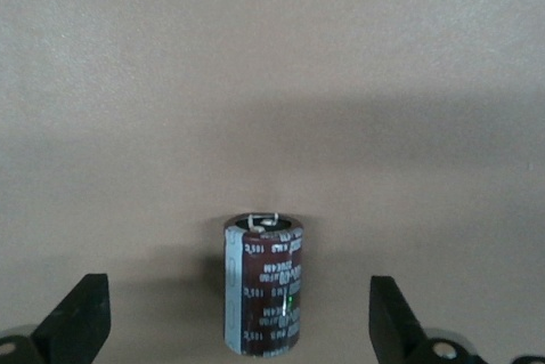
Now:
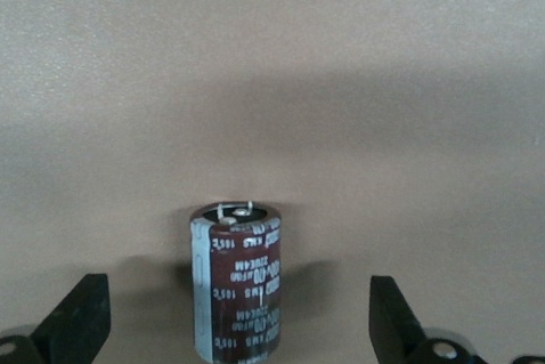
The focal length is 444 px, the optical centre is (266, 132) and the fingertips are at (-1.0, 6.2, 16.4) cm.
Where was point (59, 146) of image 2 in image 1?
[110, 160]
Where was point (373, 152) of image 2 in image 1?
[384, 172]
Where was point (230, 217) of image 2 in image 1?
[259, 226]
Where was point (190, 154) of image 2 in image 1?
[224, 170]
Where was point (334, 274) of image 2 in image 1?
[349, 279]
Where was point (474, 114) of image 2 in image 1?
[475, 141]
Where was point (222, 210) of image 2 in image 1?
[252, 220]
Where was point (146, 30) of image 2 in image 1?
[190, 61]
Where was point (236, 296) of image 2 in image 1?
[263, 295]
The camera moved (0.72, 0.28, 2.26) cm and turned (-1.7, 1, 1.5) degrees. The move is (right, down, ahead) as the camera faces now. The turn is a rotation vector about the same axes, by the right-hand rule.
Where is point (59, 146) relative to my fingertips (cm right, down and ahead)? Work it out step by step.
Match in image 1: (110, 160)
Lens distortion: small
Without the rotation = (110, 160) rotated by (1.7, -1, -1.5) degrees = (102, 151)
Disparity in x = 102 - 59 = 43 px
Pixels from centre = 102 - 266 = -164 px
Depth = (focal length * move right - pixels from centre * move ahead) / disparity = (444 * 0.72 - (-164) * 2.26) / 43 = (319.68 - (-370.64)) / 43 = 690.32 / 43 = 16.1 cm
Right of the camera = (x - centre x) * depth / focal length = (59 - 266) * 16.1 / 444 = -7.5 cm
Down from the camera = (y - centre y) * depth / focal length = (146 - 132) * 16.1 / 444 = 0.5 cm
From the fingertips = (right, down, depth) - fingertips = (-7.5, 0.5, 16.1) - (-1.0, 6.2, 16.4) = (-6.5, -5.7, -0.3) cm
Between the fingers? no
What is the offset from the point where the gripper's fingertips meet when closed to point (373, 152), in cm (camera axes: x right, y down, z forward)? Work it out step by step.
Match in image 1: (384, 172)
Lens distortion: small
Without the rotation = (384, 172) rotated by (1.7, -1, -1.5) degrees = (376, 156)
Disparity in y = 156 - 152 = 4 px, too small to triangulate
Depth ~ 16.3 cm
Right of the camera = (x - centre x) * depth / focal length = (373 - 266) * 16.3 / 444 = 3.9 cm
Down from the camera = (y - centre y) * depth / focal length = (152 - 132) * 16.3 / 444 = 0.7 cm
From the fingertips = (right, down, depth) - fingertips = (3.9, 0.7, 16.3) - (-1.0, 6.2, 16.4) = (4.9, -5.5, -0.1) cm
Between the fingers? no
